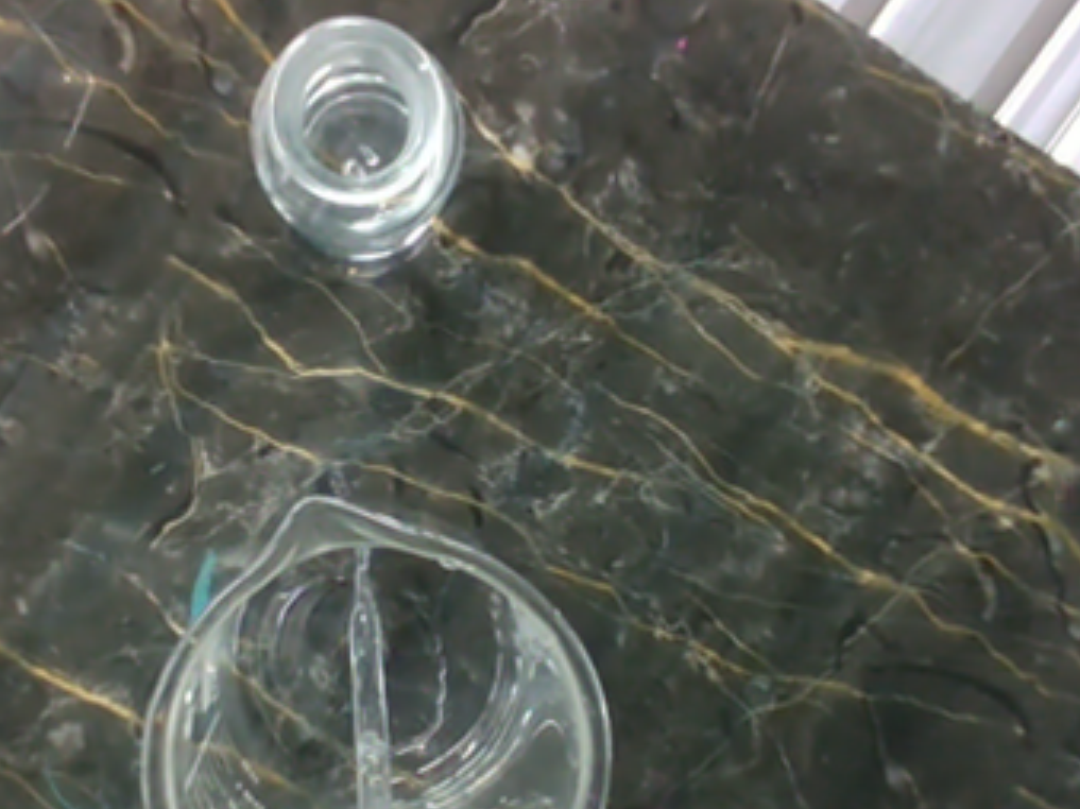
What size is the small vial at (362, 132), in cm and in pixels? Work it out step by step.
Real size ~ 4.5 cm
Edge pixels: (281, 214), (435, 61)
Size in the image = sqrt((435 - 281)**2 + (214 - 61)**2) = 217 px
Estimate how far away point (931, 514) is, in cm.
37.1
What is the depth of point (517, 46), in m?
0.356
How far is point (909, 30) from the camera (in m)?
0.361
